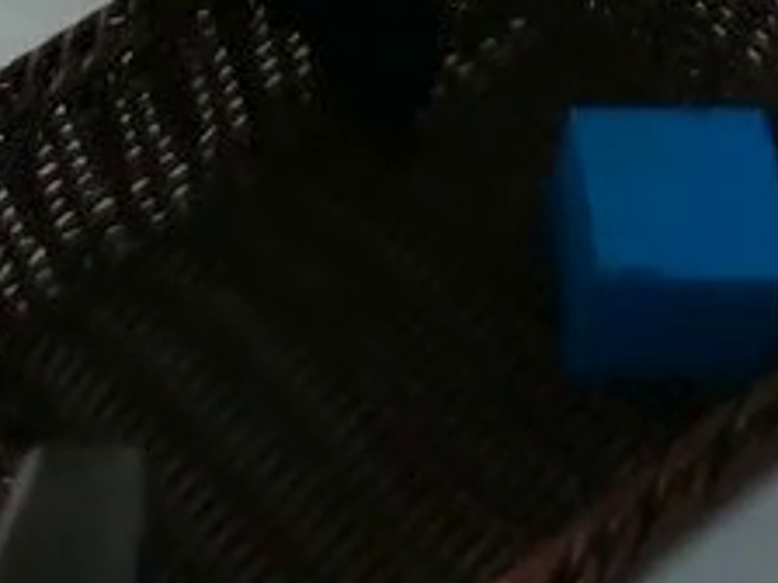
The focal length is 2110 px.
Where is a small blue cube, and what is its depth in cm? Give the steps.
Position in the image: (672, 199)
Endpoints: (680, 109), (680, 379)
Span in pixels = 379 − 109 = 270 px
Physical span ≈ 6.8 cm
Depth = focal length × physical span / span in pixels = 2110 × 6.8 / 270 = 53.1 cm
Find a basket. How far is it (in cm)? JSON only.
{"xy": [130, 241], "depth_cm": 57.0}
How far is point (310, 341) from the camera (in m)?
0.55
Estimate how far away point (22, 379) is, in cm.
54.3
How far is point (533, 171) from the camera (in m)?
0.59
